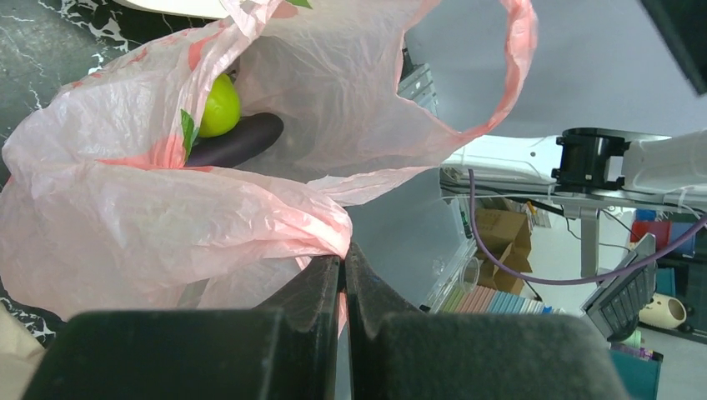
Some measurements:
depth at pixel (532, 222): 307 centimeters
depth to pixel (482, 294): 244 centimeters
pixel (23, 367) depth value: 34 centimeters
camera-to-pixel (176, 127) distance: 18 centimeters
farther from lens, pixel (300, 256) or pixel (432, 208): Pixel (432, 208)
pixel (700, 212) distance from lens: 61 centimeters
